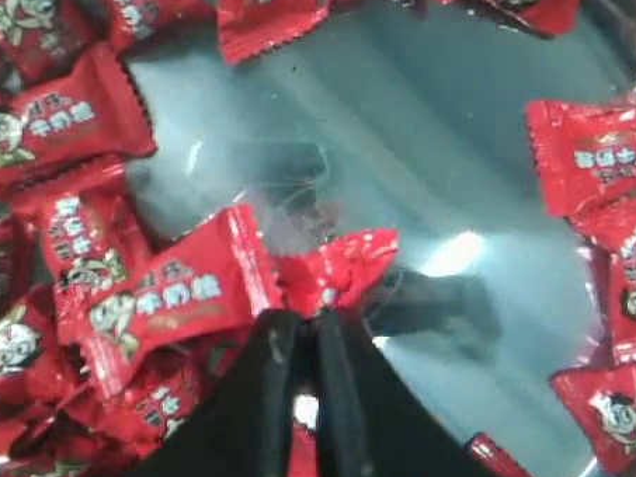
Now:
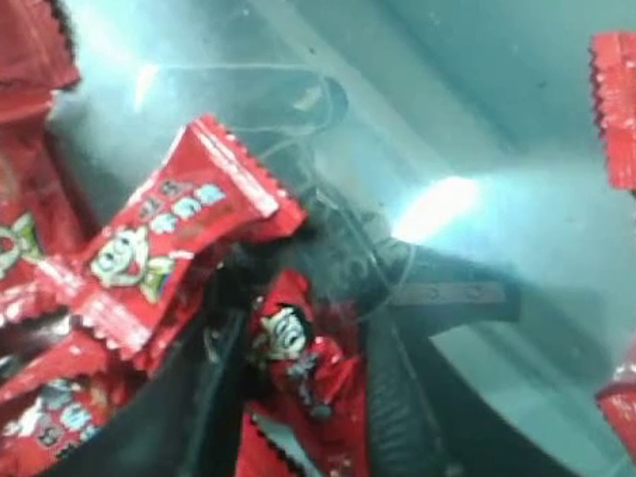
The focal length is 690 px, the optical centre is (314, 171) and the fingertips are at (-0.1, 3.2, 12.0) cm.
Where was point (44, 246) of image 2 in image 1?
[127, 271]
